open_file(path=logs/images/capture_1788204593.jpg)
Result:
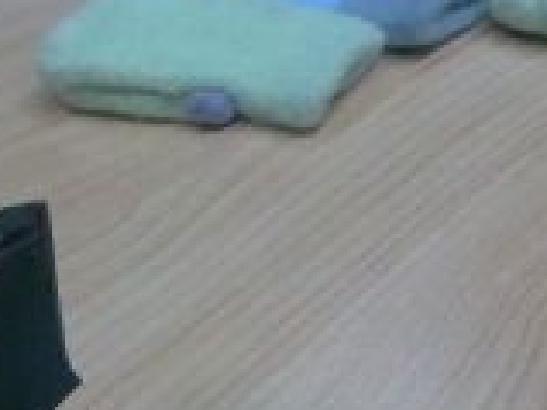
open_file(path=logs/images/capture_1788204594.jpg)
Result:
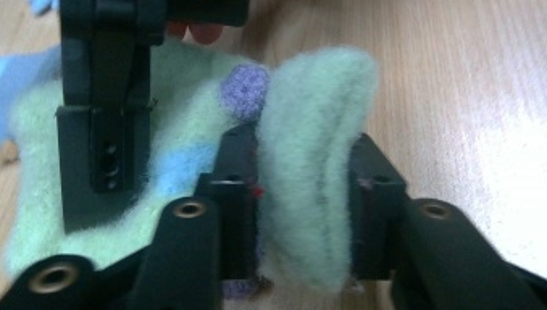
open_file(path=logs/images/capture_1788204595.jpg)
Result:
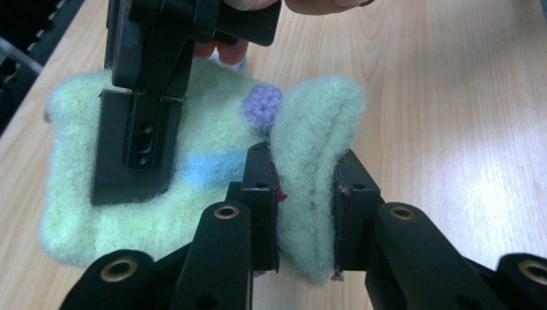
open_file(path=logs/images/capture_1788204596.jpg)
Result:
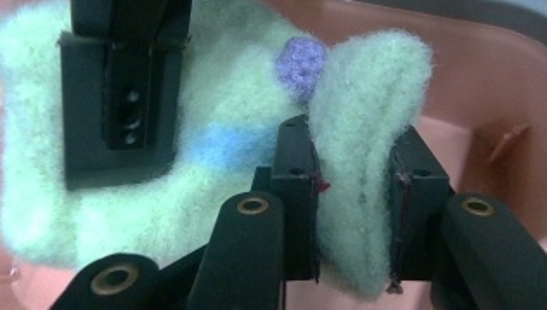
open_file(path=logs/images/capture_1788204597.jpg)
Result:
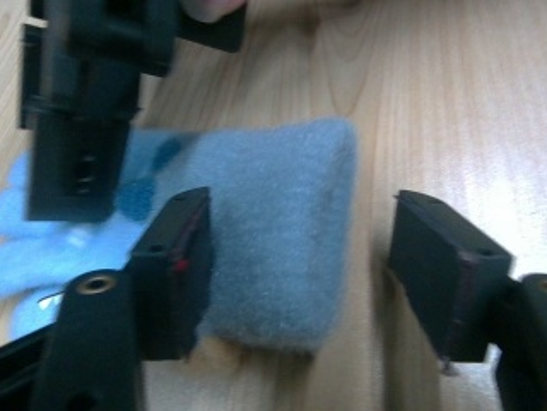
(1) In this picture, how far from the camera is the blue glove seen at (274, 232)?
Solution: Estimated at 10.1 cm.
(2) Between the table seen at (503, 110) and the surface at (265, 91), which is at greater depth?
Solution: The surface at (265, 91).
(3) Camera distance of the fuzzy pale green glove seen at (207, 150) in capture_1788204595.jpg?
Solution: Maybe 10.0 cm.
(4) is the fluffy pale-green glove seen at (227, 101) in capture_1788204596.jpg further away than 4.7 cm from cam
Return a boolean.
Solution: true
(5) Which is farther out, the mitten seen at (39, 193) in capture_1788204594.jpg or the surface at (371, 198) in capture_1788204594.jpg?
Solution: The mitten seen at (39, 193) in capture_1788204594.jpg sits farther back.
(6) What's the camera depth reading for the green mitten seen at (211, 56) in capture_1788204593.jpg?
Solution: About 25.9 cm.
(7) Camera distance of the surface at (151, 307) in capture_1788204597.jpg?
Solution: 6.9 cm.
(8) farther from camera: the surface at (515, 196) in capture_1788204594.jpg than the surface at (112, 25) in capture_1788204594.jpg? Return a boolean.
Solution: true
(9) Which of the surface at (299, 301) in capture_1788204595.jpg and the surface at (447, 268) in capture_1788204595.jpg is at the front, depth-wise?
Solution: The surface at (447, 268) in capture_1788204595.jpg is closer.
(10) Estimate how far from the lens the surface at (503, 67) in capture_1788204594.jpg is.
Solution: Its depth is about 11.6 cm.
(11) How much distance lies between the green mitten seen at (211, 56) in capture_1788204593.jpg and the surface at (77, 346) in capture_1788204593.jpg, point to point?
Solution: Straight line: 11.8 cm.
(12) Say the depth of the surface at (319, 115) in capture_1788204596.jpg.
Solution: Approximately 9.3 cm.
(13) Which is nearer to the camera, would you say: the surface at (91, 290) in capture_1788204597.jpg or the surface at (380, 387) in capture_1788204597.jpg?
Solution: the surface at (91, 290) in capture_1788204597.jpg
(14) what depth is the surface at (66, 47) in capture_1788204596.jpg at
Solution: 8.0 cm.
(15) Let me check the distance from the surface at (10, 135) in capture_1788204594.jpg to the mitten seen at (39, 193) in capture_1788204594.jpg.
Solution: About 9.9 cm.
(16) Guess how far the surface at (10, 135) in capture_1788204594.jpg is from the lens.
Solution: Estimated at 17.2 cm.
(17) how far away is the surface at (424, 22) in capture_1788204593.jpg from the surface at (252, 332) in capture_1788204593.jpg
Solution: Around 14.6 cm.
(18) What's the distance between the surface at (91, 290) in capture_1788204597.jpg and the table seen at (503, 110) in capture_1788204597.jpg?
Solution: The distance is about 13.4 cm.
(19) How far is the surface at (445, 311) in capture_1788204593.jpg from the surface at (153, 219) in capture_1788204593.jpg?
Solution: Straight line: 8.9 cm.
